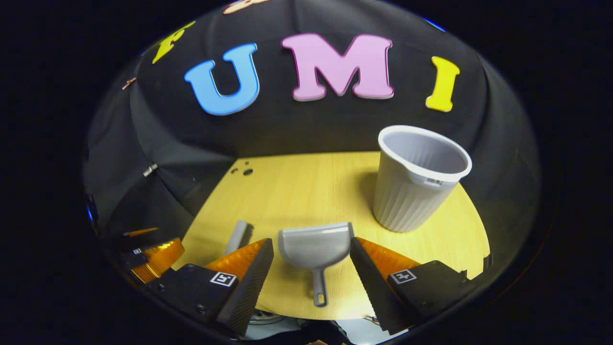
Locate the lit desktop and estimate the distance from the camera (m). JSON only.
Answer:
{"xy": [306, 191], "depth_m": 0.506}

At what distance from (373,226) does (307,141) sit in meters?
0.430

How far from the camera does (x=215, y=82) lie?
1.241 ft

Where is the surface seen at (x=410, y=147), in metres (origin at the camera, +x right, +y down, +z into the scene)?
(0.281, -0.088, 0.346)

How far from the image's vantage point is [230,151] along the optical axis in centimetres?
66.4

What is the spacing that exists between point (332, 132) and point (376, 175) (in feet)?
0.809

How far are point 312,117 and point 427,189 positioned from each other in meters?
0.448

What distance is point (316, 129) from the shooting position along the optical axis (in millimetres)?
551

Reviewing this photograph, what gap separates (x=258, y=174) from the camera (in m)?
0.610

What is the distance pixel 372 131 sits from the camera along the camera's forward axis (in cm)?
52.8

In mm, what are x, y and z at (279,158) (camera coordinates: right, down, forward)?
(-126, -93, 688)

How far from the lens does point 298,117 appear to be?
516 millimetres

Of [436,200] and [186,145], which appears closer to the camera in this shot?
[436,200]

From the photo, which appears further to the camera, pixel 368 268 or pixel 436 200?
pixel 436 200

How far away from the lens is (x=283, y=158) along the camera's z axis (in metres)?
0.683

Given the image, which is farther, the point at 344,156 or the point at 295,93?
the point at 344,156

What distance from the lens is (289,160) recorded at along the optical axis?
26.21 inches

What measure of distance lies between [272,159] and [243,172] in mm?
150
